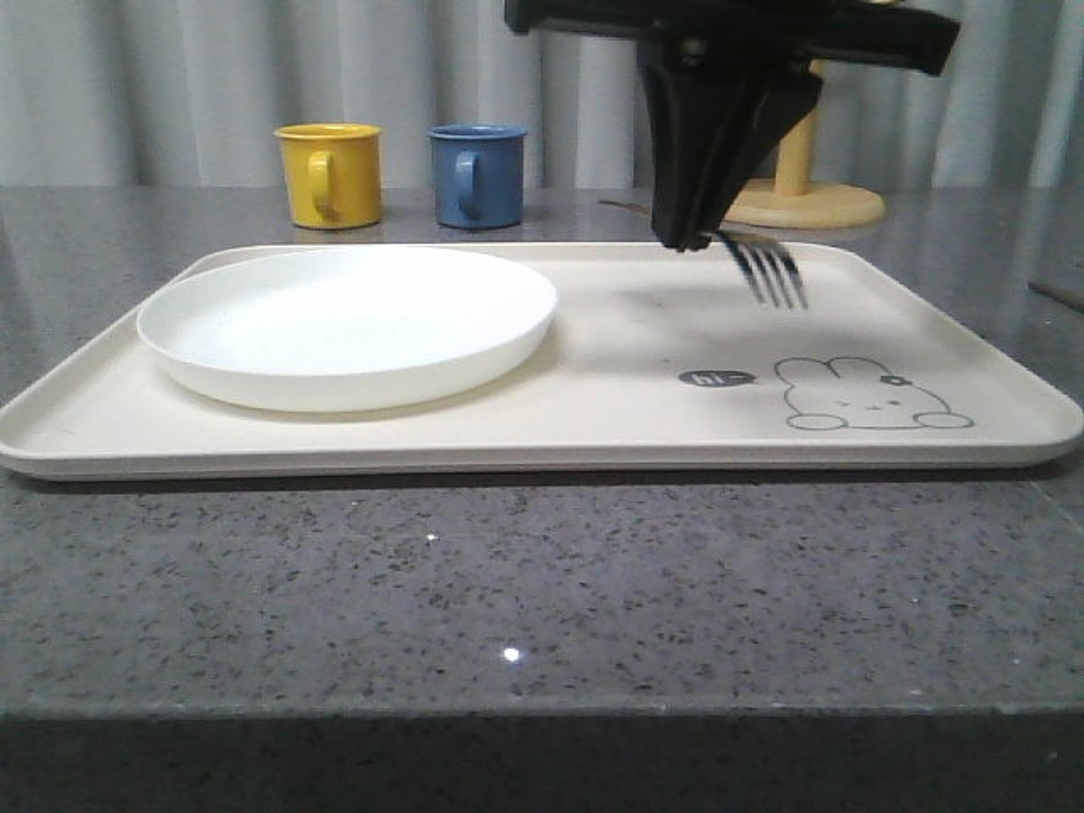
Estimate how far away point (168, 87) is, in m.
0.807
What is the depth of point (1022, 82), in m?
0.806
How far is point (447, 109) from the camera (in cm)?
81.7
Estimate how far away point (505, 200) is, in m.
0.612
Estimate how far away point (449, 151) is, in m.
0.596
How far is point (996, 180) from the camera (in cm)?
84.8
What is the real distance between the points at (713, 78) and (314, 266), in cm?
25.2
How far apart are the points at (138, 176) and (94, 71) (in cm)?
9.6
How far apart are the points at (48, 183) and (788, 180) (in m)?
0.664
